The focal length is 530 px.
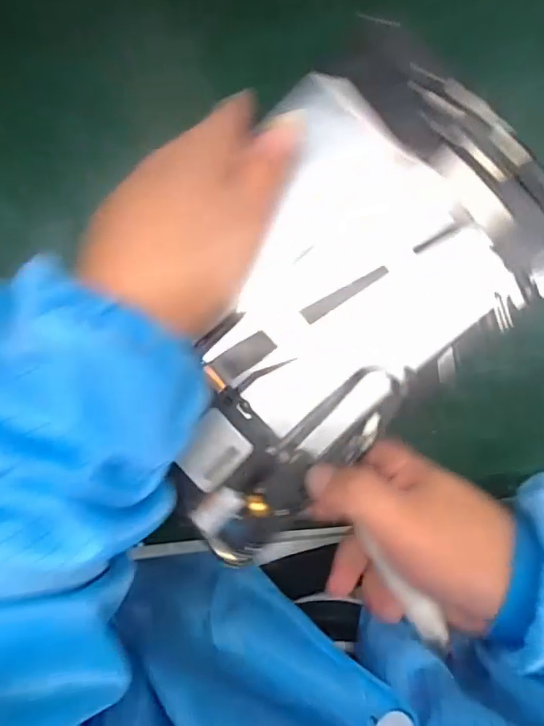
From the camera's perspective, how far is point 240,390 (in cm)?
25.7

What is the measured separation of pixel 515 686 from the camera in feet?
0.710

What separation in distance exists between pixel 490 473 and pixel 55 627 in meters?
0.229

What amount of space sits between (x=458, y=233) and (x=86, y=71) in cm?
27.5

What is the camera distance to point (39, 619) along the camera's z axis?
0.179 m

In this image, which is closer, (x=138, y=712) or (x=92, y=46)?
(x=138, y=712)

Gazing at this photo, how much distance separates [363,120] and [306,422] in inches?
5.87

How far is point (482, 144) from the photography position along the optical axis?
26.3 centimetres

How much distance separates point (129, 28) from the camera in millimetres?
371

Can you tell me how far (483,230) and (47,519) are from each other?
0.230 m

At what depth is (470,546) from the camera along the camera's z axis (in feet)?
0.749

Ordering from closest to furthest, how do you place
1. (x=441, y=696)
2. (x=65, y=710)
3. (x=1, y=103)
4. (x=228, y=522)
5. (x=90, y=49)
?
1. (x=65, y=710)
2. (x=441, y=696)
3. (x=228, y=522)
4. (x=1, y=103)
5. (x=90, y=49)

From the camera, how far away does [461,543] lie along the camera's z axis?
9.00 inches

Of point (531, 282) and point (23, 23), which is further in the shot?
point (23, 23)

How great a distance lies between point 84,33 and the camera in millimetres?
358

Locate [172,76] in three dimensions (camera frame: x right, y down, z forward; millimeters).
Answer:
(-74, -212, 393)

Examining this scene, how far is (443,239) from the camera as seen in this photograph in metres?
0.269

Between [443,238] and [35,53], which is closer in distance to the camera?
[443,238]

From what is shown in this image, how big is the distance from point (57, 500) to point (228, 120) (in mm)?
169

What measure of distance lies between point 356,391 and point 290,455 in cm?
4.4

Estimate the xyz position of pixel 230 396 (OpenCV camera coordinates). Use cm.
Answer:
(-2.1, 1.6, 25.6)

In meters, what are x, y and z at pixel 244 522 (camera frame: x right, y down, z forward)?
(-0.014, 0.076, 0.255)

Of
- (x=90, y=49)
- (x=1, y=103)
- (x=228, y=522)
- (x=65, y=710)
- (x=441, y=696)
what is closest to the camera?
(x=65, y=710)
